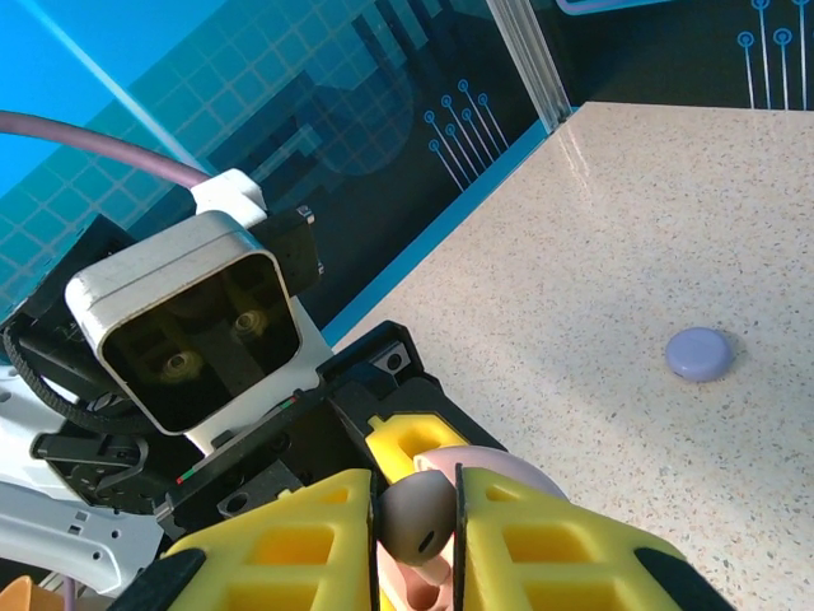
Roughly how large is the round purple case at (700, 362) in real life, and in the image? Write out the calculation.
True size: about 4.7 cm
Edge pixels: (700, 327), (700, 381)
Size in the image = 381 - 327 = 54 px
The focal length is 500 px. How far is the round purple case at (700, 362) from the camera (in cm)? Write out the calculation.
Distance from the camera = focal length * true size / size in the image = 500 * 4.7 / 54 = 43.5 cm
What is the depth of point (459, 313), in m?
0.634
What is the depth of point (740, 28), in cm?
53.1
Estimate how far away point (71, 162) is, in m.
0.577
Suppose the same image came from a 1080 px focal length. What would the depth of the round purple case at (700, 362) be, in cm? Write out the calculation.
Distance from the camera = focal length * true size / size in the image = 1080 * 4.7 / 54 = 94.0 cm
